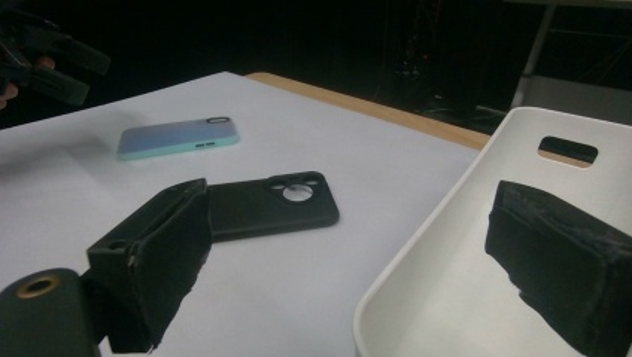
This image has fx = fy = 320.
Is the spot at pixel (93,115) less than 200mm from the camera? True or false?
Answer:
false
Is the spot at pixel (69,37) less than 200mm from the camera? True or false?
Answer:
false
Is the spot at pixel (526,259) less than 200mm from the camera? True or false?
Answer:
true
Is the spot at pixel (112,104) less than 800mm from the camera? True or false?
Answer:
true
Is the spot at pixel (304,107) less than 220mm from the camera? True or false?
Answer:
false
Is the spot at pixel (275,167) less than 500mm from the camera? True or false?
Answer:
true
